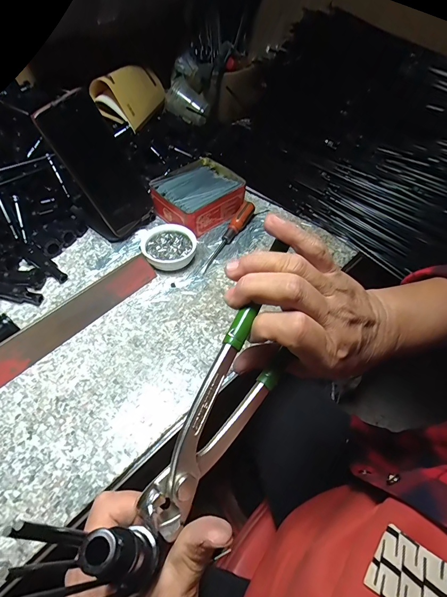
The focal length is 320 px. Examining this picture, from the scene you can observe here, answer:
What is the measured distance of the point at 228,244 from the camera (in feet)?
1.559

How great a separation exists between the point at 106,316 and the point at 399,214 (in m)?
0.439

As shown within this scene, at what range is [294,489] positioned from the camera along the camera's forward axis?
452 mm

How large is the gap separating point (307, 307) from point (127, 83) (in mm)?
568

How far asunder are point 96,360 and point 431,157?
0.554 metres

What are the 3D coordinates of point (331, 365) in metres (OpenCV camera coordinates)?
(0.067, 0.041, 0.200)

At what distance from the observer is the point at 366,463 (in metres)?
0.365

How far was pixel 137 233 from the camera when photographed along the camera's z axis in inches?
19.13

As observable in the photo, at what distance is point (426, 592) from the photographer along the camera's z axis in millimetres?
187

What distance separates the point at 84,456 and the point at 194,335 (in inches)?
6.32

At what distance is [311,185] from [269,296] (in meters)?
0.400

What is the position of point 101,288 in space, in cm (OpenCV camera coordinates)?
(-14.8, -1.2, 39.2)

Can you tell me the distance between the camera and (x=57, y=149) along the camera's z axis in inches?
14.94

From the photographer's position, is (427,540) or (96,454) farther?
(96,454)

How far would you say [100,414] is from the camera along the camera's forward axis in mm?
319

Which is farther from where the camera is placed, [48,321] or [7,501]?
[48,321]

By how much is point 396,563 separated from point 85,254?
0.455 meters

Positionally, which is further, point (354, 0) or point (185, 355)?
point (354, 0)

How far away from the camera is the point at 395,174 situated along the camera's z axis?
51.0 centimetres

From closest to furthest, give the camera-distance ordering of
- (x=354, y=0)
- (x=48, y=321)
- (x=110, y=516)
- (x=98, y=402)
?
(x=110, y=516) → (x=98, y=402) → (x=48, y=321) → (x=354, y=0)

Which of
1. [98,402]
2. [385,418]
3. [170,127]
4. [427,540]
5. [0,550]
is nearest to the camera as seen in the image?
[427,540]

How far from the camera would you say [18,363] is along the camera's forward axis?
34.2 centimetres

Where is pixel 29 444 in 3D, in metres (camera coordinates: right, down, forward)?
(-0.181, 0.136, 0.300)
